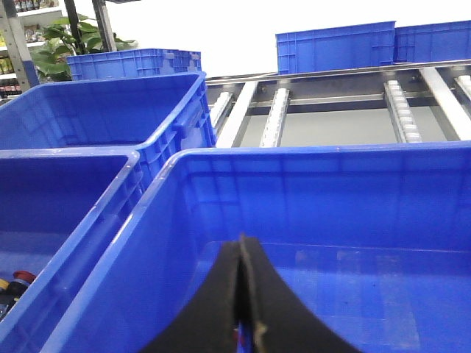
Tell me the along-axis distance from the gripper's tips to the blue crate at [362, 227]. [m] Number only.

0.327

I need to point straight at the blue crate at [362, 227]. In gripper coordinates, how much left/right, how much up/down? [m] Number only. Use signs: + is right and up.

(0.165, -0.172)

